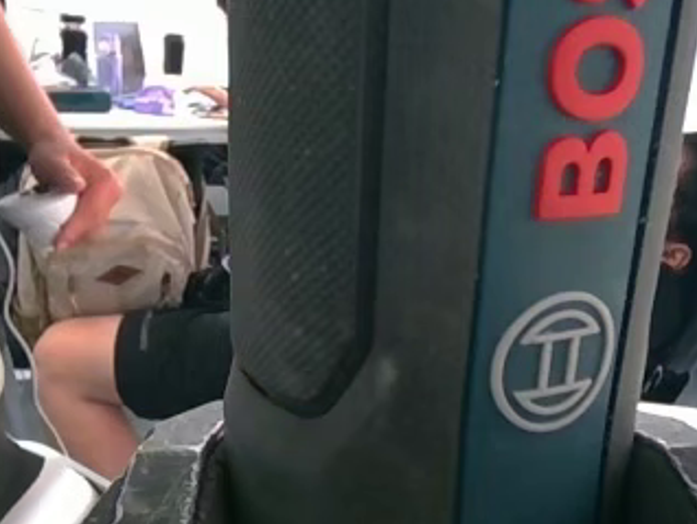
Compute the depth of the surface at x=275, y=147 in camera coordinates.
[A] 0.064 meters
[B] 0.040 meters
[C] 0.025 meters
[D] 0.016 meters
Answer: [A] 0.064 meters
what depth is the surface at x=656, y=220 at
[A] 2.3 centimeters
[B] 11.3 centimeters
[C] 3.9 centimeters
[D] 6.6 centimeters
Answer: [D] 6.6 centimeters
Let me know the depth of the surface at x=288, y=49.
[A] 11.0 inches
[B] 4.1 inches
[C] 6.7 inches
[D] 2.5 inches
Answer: [D] 2.5 inches
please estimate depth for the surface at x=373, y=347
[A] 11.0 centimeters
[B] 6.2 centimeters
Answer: [B] 6.2 centimeters
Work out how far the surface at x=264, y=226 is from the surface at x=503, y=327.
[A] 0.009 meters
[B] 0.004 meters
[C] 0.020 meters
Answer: [C] 0.020 meters
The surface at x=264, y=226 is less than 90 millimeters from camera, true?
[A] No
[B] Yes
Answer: [B] Yes
